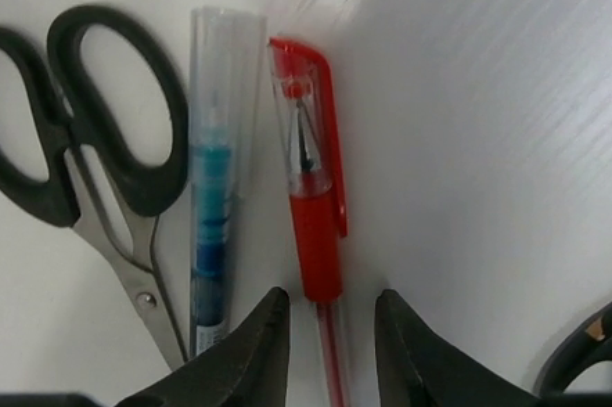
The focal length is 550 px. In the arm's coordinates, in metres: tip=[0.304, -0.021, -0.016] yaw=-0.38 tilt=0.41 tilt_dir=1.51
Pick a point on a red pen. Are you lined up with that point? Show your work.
Red pen: at (299, 68)
Spot straight below the gripper: (331, 302)
Gap right in the picture ~ -0.005 m
Gap up in the picture ~ 0.064 m
Picture right, in the arm's axes = (cos(yaw), sin(yaw)) = (cos(-0.38), sin(-0.38)) = (0.929, -0.371)
Picture up, in the arm's axes = (-sin(yaw), cos(yaw)) = (0.371, 0.929)
Move = gap right * picture right + gap up * picture up = -0.005 * (0.929, -0.371) + 0.064 * (0.371, 0.929) = (0.019, 0.061) m
Target = tip + move = (0.304, -0.021) + (0.019, 0.061) = (0.323, 0.040) m
Distance to move = sqrt(0.019**2 + 0.061**2) = 0.064 m
Lined up (within 0.02 m)? 0.064 >= 0.02, so no
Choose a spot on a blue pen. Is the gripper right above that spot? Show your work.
Blue pen: at (226, 36)
Spot straight below the gripper: (331, 302)
Gap right in the picture ~ -0.022 m
Gap up in the picture ~ 0.070 m
Picture right, in the arm's axes = (cos(yaw), sin(yaw)) = (cos(-0.38), sin(-0.38)) = (0.929, -0.371)
Picture up, in the arm's axes = (-sin(yaw), cos(yaw)) = (0.371, 0.929)
Move = gap right * picture right + gap up * picture up = -0.022 * (0.929, -0.371) + 0.070 * (0.371, 0.929) = (0.006, 0.073) m
Target = tip + move = (0.304, -0.021) + (0.006, 0.073) = (0.310, 0.052) m
Distance to move = sqrt(0.006**2 + 0.073**2) = 0.073 m
Lined up (within 0.02 m)? 0.073 >= 0.02, so no
